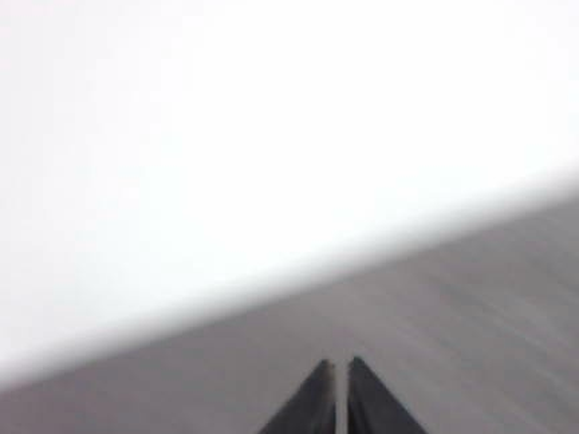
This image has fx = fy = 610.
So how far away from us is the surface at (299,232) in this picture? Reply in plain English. The estimated depth of the surface at (299,232) from the camera is 32 inches.
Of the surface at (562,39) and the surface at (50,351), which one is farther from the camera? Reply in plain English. Comparing the surface at (562,39) and the surface at (50,351), the more distant object is the surface at (562,39).
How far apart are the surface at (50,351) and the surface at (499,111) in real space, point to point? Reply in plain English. The distance from the surface at (50,351) to the surface at (499,111) is 26 inches.
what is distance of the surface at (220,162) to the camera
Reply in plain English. From where the picture was taken, the surface at (220,162) is about 29 inches away.
